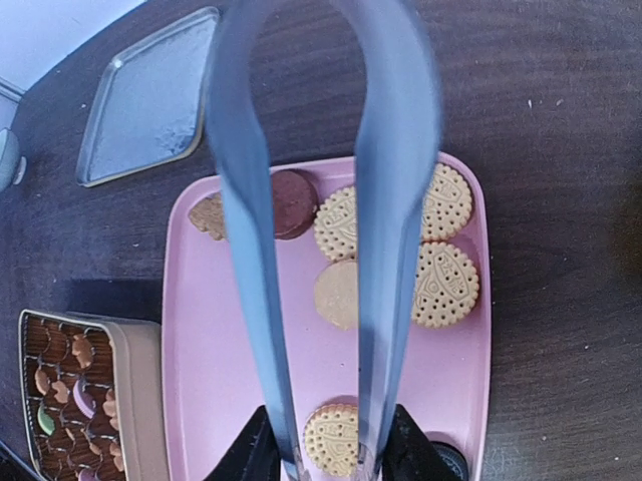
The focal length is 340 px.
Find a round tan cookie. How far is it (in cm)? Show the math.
Location: (446, 286)
Edge pixels: (442, 326), (451, 245)
Apparent span = √((451 - 442)² + (326 - 245)²) = 81 px
Physical span ≈ 4.4 cm
Depth = focal length × physical span / apparent span = 340 × 4.4 / 81 = 18.5 cm
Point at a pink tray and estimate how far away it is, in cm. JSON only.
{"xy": [213, 395], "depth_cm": 21.7}
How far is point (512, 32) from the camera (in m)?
0.203
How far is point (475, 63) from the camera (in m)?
0.208
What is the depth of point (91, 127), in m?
0.336
